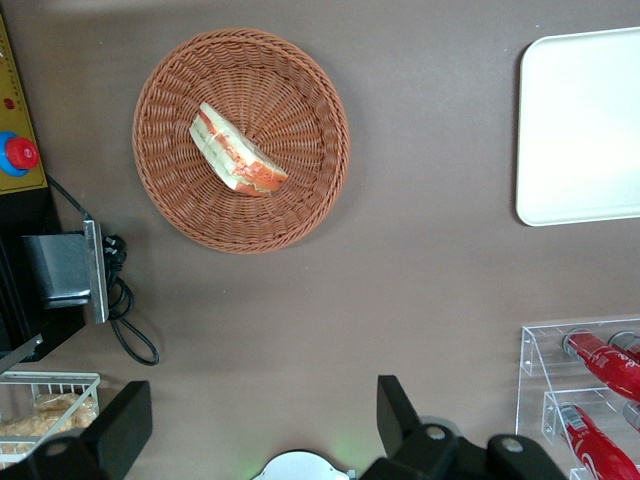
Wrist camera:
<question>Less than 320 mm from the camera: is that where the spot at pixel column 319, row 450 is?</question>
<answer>no</answer>
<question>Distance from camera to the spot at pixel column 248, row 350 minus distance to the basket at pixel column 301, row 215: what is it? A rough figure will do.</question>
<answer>99 mm</answer>
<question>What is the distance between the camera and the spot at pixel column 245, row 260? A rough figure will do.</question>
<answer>620 mm</answer>
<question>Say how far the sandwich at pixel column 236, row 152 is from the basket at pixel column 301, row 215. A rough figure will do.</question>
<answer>138 mm</answer>
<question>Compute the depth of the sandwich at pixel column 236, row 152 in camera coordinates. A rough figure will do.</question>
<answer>469 mm</answer>
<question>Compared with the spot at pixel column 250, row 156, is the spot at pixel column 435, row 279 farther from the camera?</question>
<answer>yes</answer>
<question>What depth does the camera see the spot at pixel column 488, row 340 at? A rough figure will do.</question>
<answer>652 mm</answer>
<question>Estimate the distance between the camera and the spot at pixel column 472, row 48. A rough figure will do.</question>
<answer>538 mm</answer>
